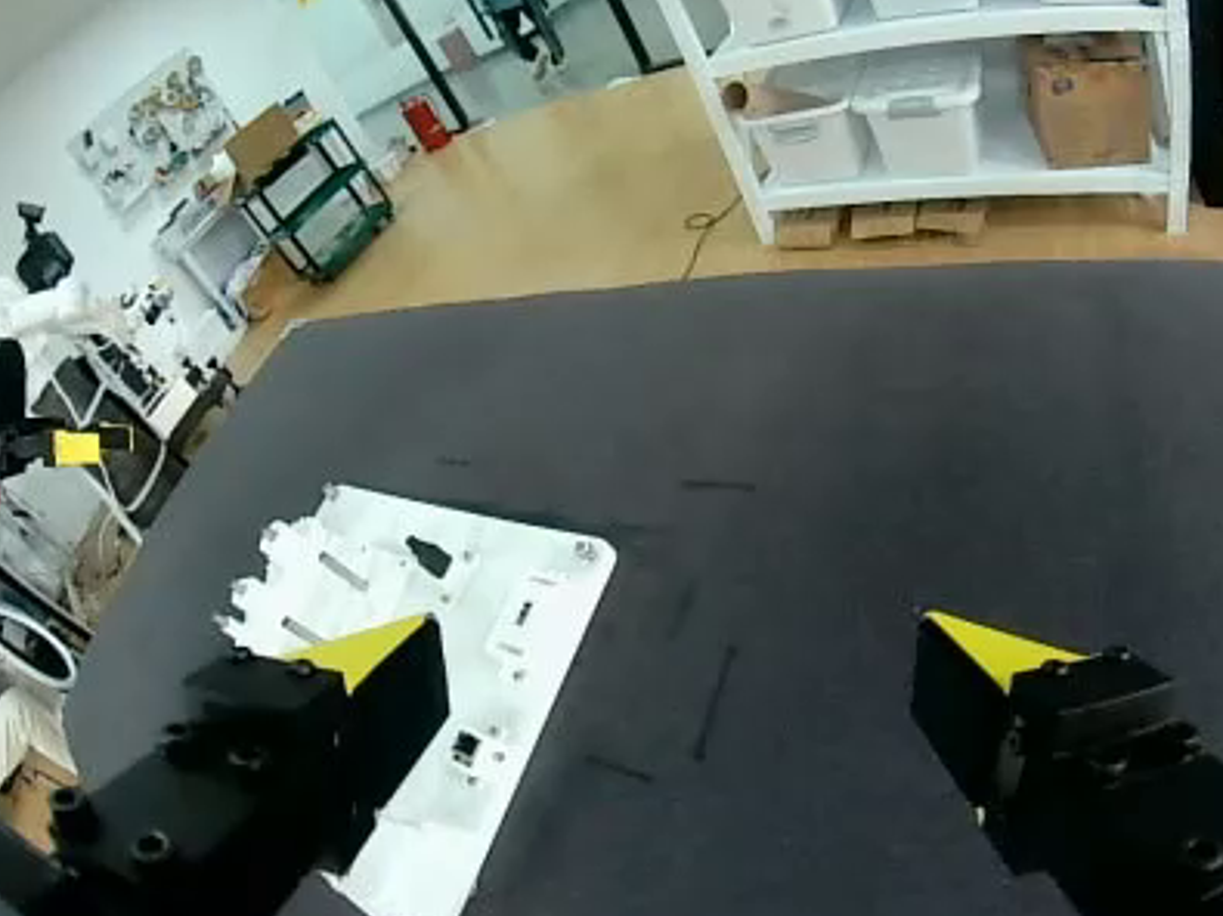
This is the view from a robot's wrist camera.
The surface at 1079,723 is 0.195 m above the tabletop.
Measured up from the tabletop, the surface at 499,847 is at 0.000 m.
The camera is 0.282 m above the tabletop.
